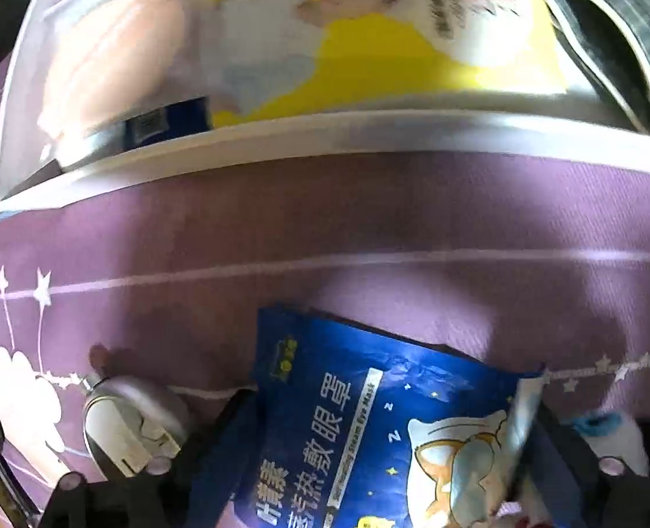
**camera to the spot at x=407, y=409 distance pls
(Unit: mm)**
85 mm

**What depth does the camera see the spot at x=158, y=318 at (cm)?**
11.0 cm

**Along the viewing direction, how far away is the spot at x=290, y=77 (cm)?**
9.0 cm

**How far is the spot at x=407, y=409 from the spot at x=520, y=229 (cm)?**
6.0 cm

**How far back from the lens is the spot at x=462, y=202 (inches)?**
3.6 in

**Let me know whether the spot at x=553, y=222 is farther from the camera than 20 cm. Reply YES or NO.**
NO

